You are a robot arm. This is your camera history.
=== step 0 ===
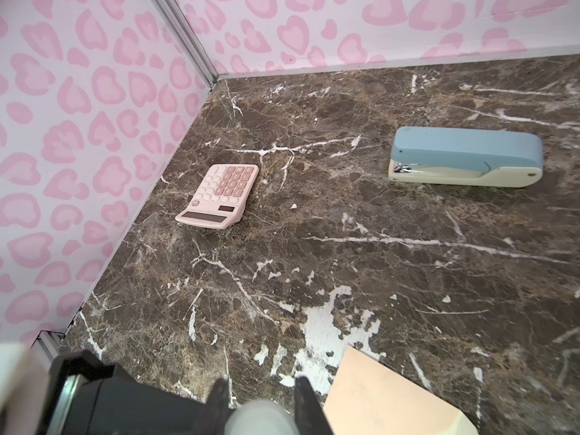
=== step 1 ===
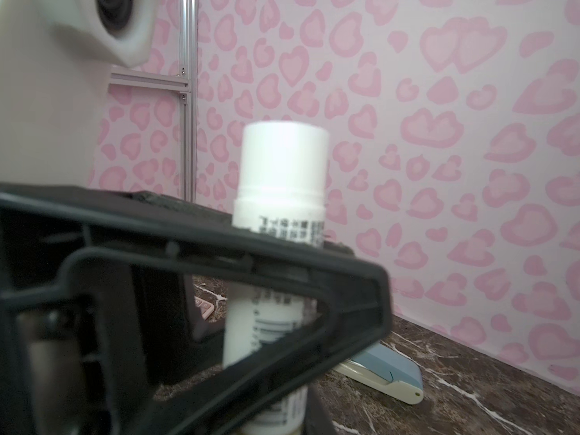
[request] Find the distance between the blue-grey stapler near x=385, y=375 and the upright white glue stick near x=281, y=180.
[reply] 46.4 cm
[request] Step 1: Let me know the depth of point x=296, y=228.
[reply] 6.2 cm
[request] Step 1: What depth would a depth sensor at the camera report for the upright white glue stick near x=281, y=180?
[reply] 6.2 cm
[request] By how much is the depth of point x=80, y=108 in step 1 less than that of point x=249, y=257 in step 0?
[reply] 34.1 cm
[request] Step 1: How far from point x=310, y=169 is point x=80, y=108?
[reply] 7.9 cm
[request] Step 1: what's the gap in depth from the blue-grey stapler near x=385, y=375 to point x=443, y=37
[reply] 7.1 cm
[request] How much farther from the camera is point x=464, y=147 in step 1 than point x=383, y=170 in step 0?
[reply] 11.6 cm
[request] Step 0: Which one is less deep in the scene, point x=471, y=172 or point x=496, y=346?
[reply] Point x=496, y=346
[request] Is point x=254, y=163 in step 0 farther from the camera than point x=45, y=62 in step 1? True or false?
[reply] True
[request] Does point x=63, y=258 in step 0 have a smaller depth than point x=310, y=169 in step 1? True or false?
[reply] False
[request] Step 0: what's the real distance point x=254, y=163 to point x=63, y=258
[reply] 47.2 cm
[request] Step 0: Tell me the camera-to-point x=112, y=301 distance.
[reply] 48.4 cm
